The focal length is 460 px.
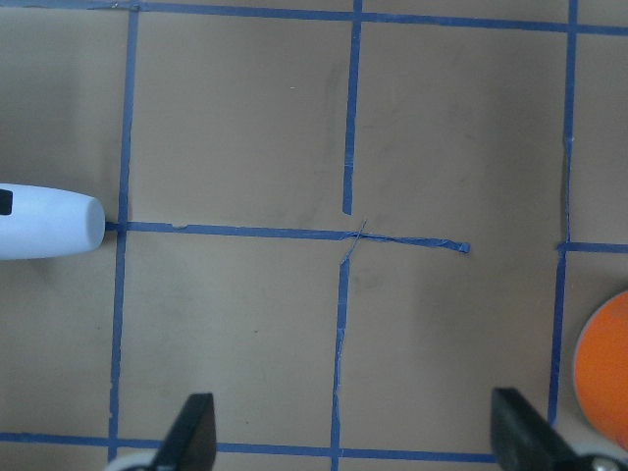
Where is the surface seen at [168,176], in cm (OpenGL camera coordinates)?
(-16.1, 6.7, -49.9)

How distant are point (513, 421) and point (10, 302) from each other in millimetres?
544

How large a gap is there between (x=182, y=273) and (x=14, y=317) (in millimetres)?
194

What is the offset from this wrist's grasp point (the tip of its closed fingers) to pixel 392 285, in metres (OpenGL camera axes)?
(0.074, 0.005, -0.342)

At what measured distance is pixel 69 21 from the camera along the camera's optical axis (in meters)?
0.494

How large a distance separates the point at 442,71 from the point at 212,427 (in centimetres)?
46.0

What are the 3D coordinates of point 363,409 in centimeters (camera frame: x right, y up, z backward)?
(5.4, -19.2, -50.6)

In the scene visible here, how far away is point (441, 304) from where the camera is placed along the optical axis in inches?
19.81

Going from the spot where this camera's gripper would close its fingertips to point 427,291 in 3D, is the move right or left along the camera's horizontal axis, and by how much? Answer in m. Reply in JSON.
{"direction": "right", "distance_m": 0.111}

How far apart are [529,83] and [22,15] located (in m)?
0.559

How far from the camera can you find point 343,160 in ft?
1.636

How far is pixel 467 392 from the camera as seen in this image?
0.506m

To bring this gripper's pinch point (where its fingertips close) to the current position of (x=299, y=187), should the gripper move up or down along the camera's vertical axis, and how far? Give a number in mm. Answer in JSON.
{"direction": "up", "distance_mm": 112}

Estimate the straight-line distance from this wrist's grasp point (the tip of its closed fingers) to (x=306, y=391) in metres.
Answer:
0.364

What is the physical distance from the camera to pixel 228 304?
503 mm

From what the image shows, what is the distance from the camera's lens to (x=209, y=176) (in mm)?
499

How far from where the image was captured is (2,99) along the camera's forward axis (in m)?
0.496

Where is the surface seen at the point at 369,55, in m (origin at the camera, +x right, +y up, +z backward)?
(0.059, 0.198, -0.495)

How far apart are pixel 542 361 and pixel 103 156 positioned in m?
0.534

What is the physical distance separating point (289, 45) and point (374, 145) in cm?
14.2

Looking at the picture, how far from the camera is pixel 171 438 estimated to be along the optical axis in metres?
0.117

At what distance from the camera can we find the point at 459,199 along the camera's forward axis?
500mm
